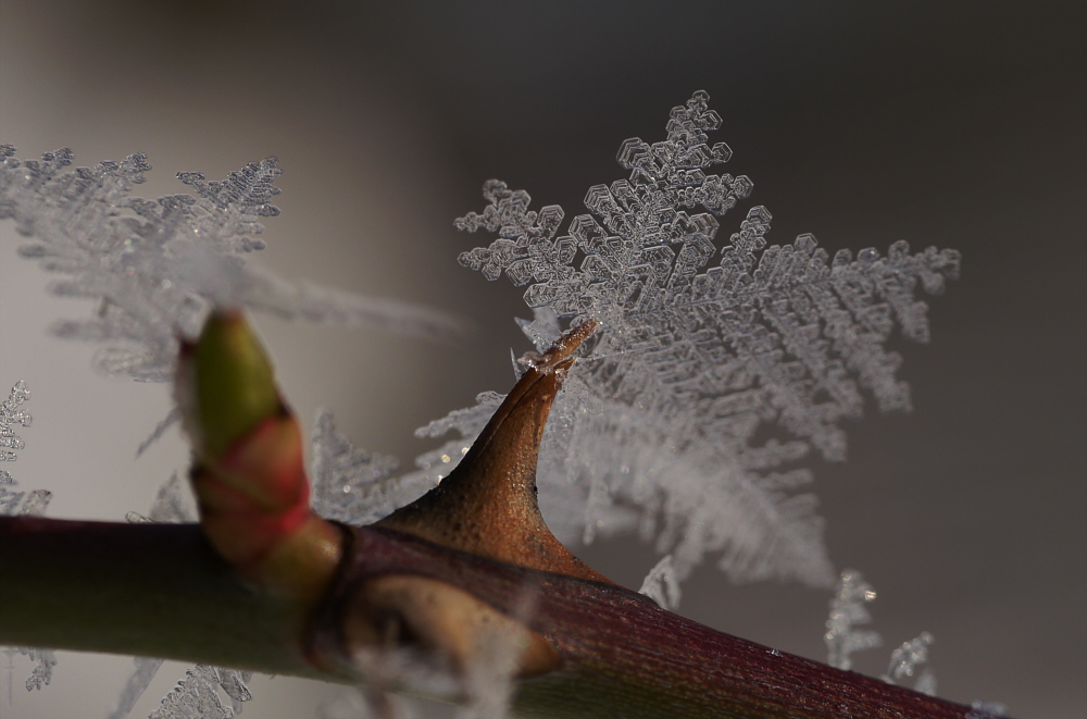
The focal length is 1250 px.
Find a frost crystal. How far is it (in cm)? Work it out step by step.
Position in the image: (703, 349)
Edges: (599, 188), (829, 580)
Apparent span = sqrt((829 - 599)^2 + (580 - 188)^2) = 454 px
True span ≈ 1.4 cm
Depth = focal length * true span / apparent span = 1250 * 1.4 / 454 = 3.9 cm
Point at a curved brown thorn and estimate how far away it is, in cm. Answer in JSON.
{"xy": [503, 479], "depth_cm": 2.9}
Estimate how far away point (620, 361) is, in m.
0.036
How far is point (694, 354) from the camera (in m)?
0.037
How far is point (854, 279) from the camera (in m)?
0.037
